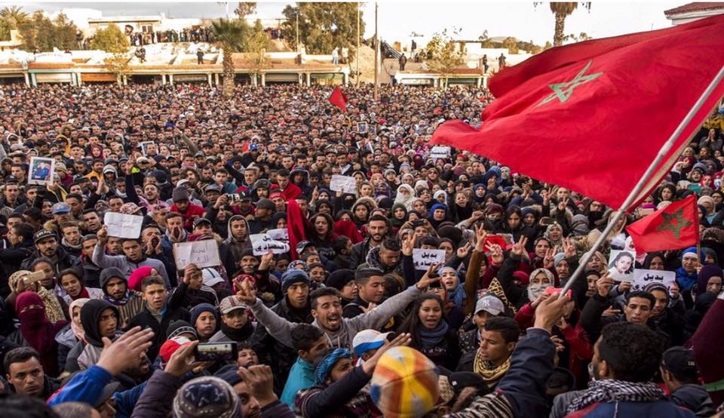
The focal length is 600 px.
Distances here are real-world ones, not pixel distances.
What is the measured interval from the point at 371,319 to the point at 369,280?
0.48 metres

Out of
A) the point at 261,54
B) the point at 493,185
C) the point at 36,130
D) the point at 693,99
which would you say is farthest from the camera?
the point at 261,54

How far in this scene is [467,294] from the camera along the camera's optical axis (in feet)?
15.9

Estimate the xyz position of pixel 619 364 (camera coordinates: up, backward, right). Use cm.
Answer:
(-58, -222, 95)

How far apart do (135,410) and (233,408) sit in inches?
28.4

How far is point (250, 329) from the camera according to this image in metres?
4.00

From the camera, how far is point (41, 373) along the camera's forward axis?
321cm

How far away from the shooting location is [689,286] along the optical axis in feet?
18.1

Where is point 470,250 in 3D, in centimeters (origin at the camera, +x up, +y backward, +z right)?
(-40, -573, 103)

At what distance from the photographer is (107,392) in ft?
8.64

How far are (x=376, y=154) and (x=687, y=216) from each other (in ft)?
32.6

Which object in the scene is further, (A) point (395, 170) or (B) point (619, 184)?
(A) point (395, 170)

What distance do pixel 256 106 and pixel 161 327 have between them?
27.7 meters

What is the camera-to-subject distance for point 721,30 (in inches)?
132

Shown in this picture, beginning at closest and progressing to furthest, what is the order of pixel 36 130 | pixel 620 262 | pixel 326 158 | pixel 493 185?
pixel 620 262 → pixel 493 185 → pixel 326 158 → pixel 36 130

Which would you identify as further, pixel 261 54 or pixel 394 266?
pixel 261 54

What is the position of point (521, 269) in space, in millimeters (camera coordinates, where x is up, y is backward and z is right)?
(-576, -5691, 1512)

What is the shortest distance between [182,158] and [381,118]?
48.7 ft

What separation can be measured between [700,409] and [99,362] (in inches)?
106

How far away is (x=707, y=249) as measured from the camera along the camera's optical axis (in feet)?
19.8

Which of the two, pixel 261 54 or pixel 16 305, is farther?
pixel 261 54

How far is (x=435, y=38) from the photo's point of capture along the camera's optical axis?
179 feet

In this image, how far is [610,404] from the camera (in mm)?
2059
